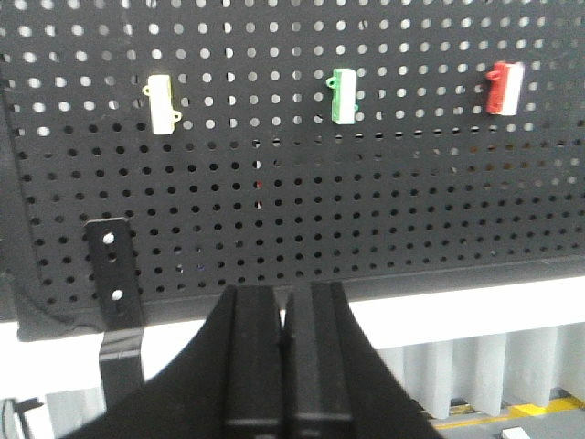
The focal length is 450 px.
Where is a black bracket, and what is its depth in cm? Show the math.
Pixel: (108, 235)
Endpoints: (101, 313), (140, 309)
Size in pixels = √((140 - 101)² + (313 - 309)²) = 39 px
Actual size ≈ 2.9 cm
Distance = focal length × actual size / size in pixels = 450 × 2.9 / 39 = 33.5 cm
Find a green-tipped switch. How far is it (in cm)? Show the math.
Pixel: (342, 82)
Endpoints: (341, 69), (341, 123)
Size in pixels = 123 - 69 = 54 px
Actual size ≈ 3.8 cm
Distance = focal length × actual size / size in pixels = 450 × 3.8 / 54 = 31.7 cm
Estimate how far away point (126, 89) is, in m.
0.311
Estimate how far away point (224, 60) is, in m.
0.315
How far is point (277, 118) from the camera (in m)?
0.335
